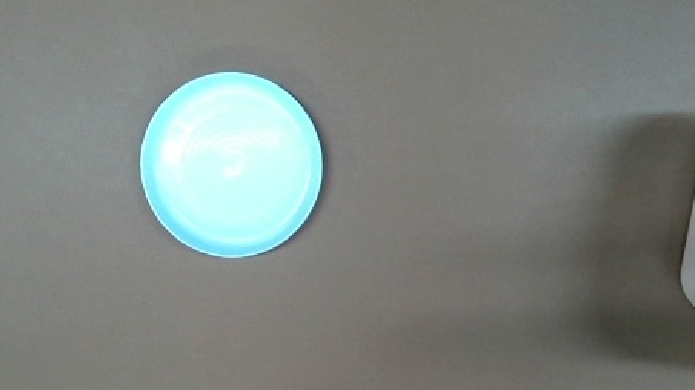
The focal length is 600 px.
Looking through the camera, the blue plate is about 608mm away.
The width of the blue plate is 182mm.
